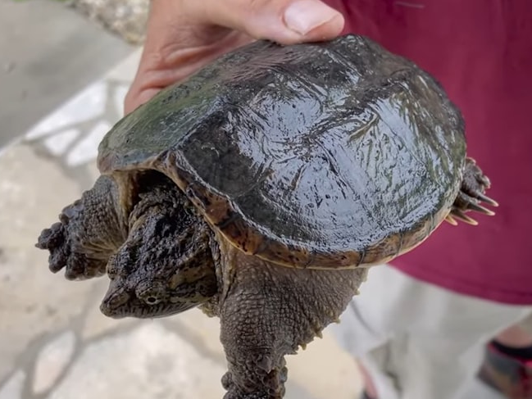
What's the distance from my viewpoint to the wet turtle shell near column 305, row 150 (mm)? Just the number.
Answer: 493
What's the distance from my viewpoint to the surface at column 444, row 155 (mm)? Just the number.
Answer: 531
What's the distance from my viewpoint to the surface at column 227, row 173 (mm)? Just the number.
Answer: 484
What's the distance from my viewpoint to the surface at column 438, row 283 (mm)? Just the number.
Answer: 642
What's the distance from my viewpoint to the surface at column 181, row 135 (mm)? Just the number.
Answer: 488
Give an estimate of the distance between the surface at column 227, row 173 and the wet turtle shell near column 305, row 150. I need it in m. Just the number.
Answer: 0.040
